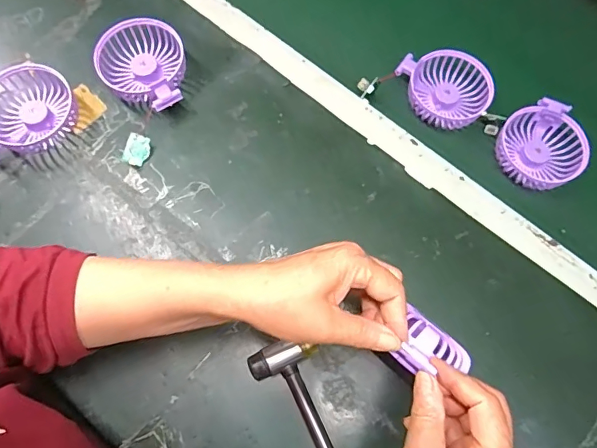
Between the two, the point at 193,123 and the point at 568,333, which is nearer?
the point at 568,333

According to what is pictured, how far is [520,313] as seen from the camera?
429mm

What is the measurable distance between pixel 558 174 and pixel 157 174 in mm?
423

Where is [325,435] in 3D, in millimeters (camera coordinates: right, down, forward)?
(22, 178, 385)

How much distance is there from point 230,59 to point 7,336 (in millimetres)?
348

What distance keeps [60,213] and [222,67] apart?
0.229 metres

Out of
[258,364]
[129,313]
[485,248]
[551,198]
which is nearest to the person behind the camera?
[129,313]

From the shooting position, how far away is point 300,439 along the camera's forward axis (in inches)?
15.73

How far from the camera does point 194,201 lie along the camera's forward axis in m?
0.460

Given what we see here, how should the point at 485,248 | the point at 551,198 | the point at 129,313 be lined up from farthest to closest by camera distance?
the point at 551,198, the point at 485,248, the point at 129,313

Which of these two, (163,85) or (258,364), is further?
(163,85)

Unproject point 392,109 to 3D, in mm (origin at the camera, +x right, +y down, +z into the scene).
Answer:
(107, -130, 520)

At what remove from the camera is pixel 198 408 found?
15.84 inches

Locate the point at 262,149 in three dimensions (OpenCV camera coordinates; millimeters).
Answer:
(-37, -78, 479)

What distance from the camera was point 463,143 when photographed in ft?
1.699

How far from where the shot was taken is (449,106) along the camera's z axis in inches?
20.38

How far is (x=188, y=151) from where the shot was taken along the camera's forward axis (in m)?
0.476

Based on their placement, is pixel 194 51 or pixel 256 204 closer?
pixel 256 204

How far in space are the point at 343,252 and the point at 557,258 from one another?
0.268 meters

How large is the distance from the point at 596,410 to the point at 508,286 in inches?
4.98

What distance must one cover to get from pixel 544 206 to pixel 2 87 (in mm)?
588

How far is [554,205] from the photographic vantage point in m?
0.504

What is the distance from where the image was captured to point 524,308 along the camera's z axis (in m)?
0.431
